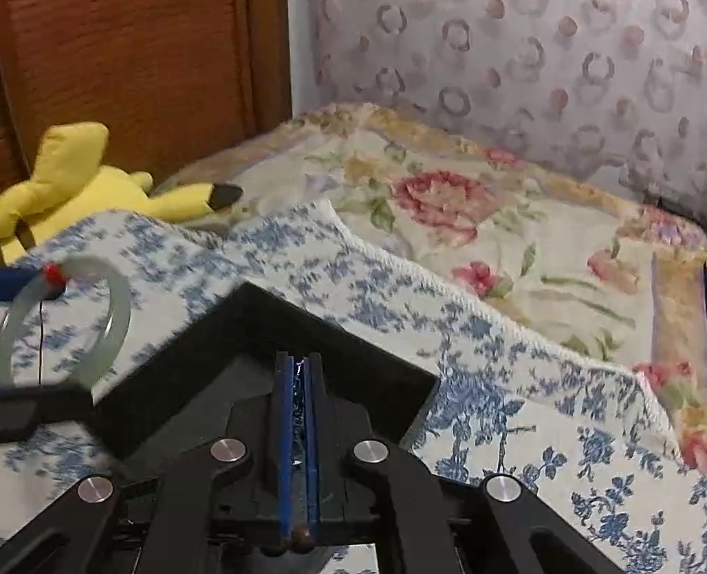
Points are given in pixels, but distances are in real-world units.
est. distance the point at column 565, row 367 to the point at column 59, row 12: 113 cm.
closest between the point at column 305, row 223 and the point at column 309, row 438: The point at column 309, row 438.
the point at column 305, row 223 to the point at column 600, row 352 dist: 59 cm.
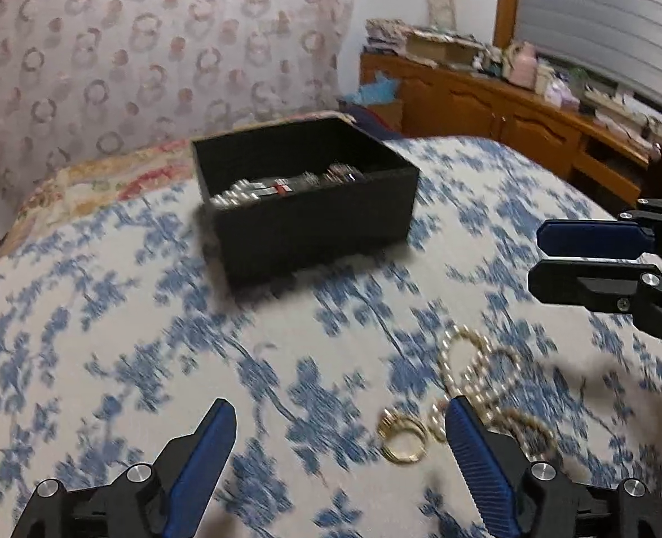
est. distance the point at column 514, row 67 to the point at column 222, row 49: 152 cm.
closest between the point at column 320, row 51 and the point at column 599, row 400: The point at column 599, row 400.
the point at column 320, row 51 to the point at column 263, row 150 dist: 201 cm.
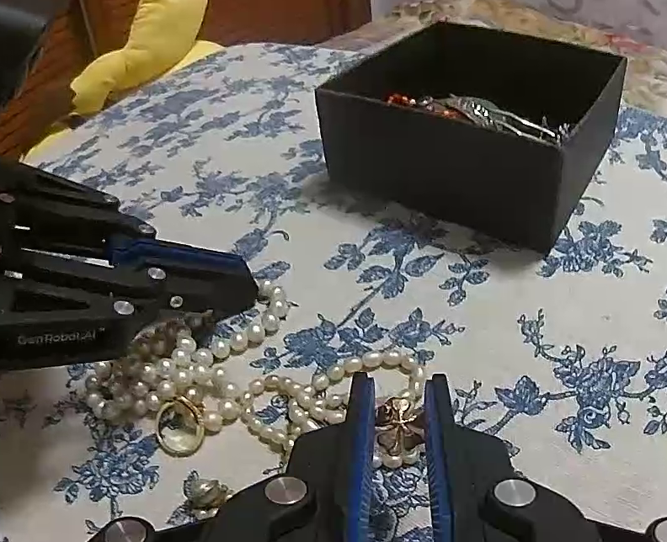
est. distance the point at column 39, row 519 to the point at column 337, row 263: 17 cm.
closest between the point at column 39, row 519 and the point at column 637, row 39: The point at column 39, row 519.
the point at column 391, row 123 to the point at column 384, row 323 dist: 9 cm.
